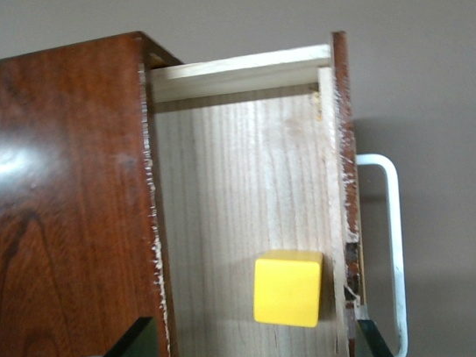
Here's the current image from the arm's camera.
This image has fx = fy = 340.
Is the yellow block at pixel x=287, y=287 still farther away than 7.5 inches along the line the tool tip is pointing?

No

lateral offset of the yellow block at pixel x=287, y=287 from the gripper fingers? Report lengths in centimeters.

Right: 1.6 centimeters

